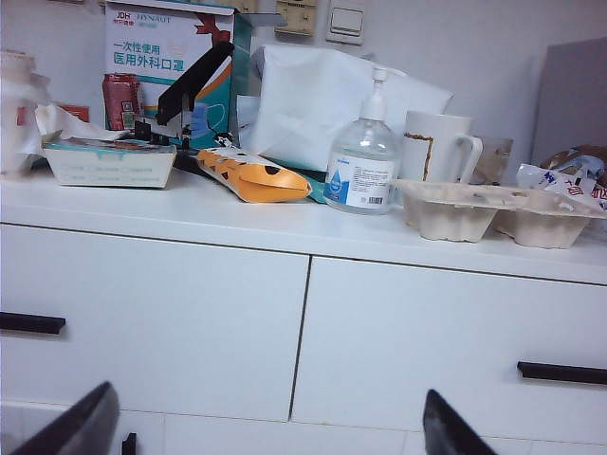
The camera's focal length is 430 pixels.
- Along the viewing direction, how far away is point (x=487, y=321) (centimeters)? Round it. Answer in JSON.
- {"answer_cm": 44}
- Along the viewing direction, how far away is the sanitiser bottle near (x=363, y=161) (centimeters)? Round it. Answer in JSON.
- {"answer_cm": 49}
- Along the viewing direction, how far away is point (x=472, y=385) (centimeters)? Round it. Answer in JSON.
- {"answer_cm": 46}
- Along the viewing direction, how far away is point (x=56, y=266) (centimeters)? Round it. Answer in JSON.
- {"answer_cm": 41}
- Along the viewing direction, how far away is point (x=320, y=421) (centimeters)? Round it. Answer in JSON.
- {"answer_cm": 46}
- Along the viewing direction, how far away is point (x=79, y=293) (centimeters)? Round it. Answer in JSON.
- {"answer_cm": 41}
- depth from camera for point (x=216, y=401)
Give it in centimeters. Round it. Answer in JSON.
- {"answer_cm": 45}
